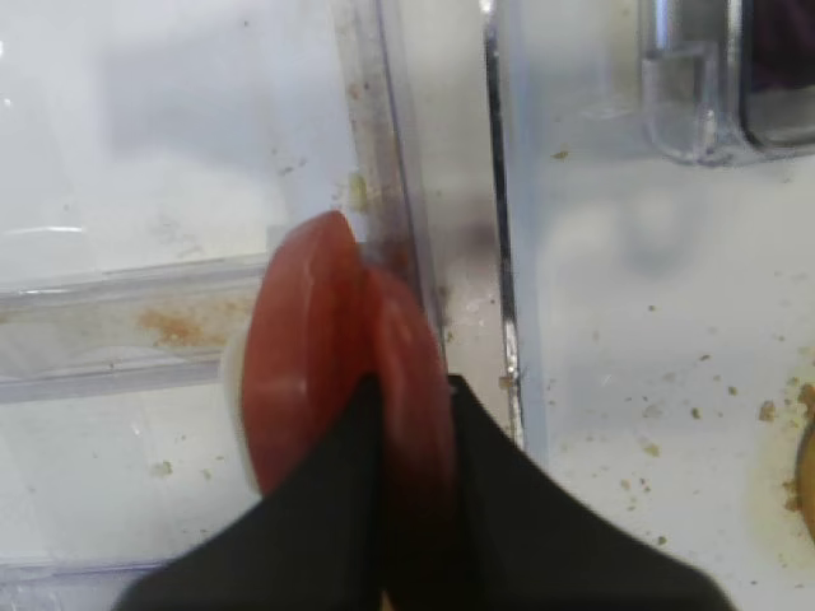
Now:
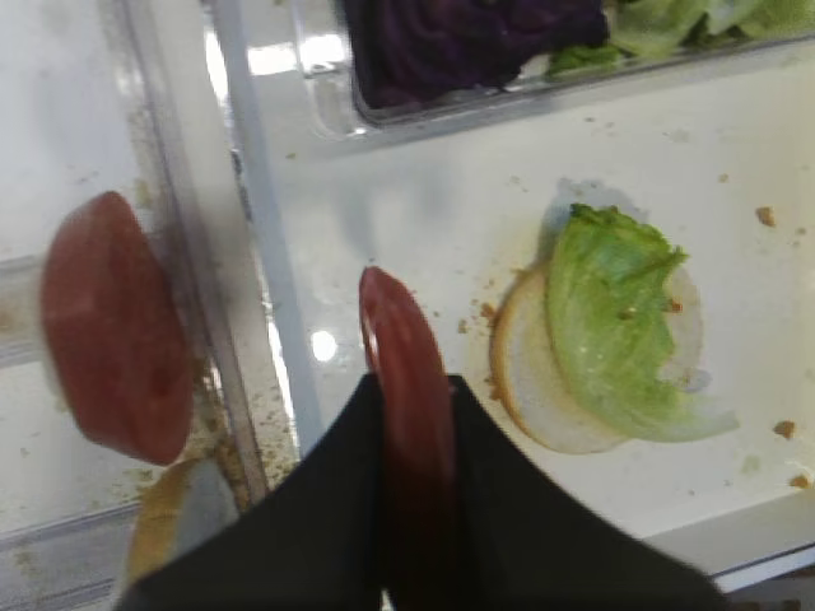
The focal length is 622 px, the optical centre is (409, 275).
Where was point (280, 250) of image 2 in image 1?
[526, 281]
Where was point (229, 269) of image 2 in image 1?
[455, 298]
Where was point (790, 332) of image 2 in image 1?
out of view
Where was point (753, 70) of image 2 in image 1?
out of view
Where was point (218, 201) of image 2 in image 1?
[452, 210]
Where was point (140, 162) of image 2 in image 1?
[360, 151]
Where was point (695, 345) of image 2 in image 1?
out of view
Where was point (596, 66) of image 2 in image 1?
out of view
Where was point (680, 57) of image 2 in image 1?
out of view
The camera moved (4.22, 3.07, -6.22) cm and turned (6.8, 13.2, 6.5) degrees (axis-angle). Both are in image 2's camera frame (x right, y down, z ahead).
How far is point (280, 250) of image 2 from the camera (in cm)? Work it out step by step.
In image 1: (526, 281)
Lens distortion: small
With the camera's turn undone = (526, 281) rotated by (-6.8, -13.2, -6.5) degrees = (386, 350)
Parallax in x = 386 - 280 = 106 px
Pixels from centre = 386 - 409 = -23 px
Depth = (focal length * move right - pixels from centre * move ahead) / parallax = (622 * 4.22 - (-23) * (-6.22)) / 106 = (2624.84 - 143.06) / 106 = 2481.78 / 106 = 23.4 cm
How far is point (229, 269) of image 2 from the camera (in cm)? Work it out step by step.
In image 1: (455, 298)
Lens distortion: small
With the camera's turn undone = (455, 298) rotated by (-6.8, -13.2, -6.5) degrees = (317, 376)
Parallax in y = 376 - 269 = 107 px
Pixels from centre = 376 - 275 = 101 px
Depth = (focal length * move down - pixels from centre * move ahead) / parallax = (622 * 3.07 - 101 * (-6.22)) / 107 = (1909.54 - (-628.22)) / 107 = 2537.76 / 107 = 23.7 cm
